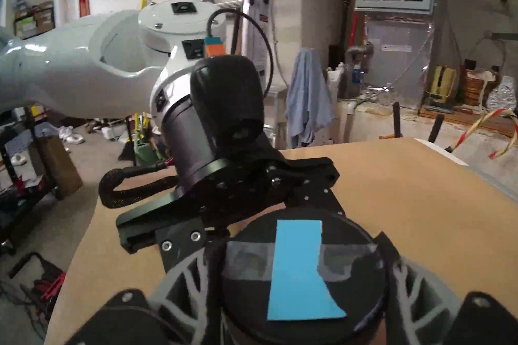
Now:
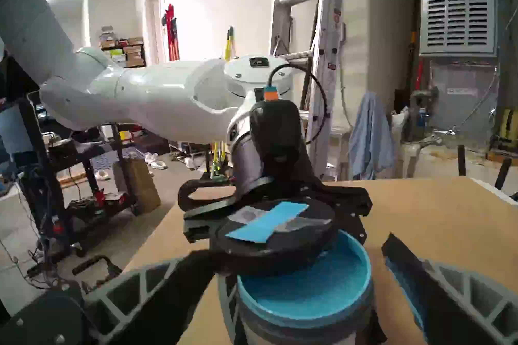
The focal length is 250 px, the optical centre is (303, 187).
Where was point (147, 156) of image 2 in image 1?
[61, 131]
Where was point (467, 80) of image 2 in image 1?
[402, 36]
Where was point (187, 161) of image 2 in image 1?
[105, 131]
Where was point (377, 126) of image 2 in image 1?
[314, 84]
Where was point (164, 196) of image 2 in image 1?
[84, 174]
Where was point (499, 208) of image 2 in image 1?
[452, 170]
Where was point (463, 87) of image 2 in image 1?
[398, 44]
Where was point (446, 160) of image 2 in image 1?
[381, 117]
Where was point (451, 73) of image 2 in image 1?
[386, 29]
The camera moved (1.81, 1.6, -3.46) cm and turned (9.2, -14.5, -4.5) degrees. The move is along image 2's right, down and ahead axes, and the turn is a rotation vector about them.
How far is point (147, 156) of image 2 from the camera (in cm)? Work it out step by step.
Match in image 1: (61, 131)
Lens distortion: too large to triangulate
Depth by eye ≈ 341.1 cm
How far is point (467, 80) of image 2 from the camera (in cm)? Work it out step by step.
Match in image 1: (402, 36)
Lens distortion: too large to triangulate
Depth by eye ≈ 115.2 cm
